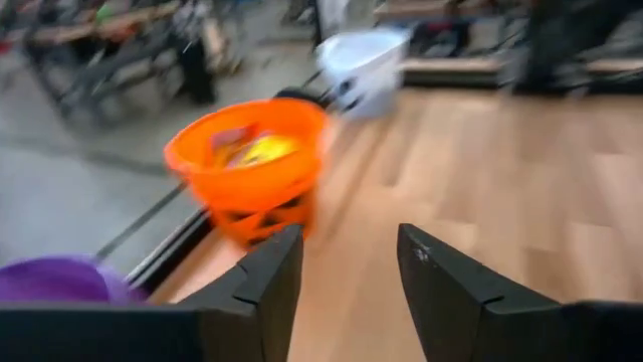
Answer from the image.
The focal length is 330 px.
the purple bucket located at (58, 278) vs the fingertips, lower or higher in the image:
lower
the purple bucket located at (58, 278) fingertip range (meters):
0.20
